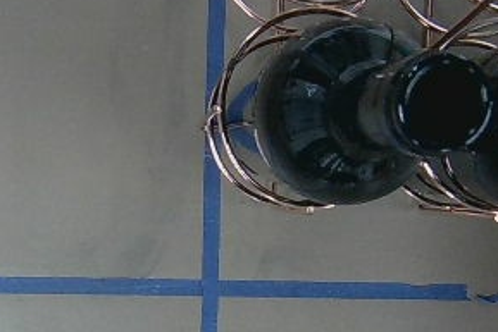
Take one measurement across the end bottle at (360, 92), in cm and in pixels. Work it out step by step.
Real size ≈ 6.7 cm
Endpoints: (319, 26), (411, 175)
Size in the image = √((411 − 319)² + (175 − 26)²) = 175 px
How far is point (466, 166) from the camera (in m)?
0.33
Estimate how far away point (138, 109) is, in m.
0.46
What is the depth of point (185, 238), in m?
0.47
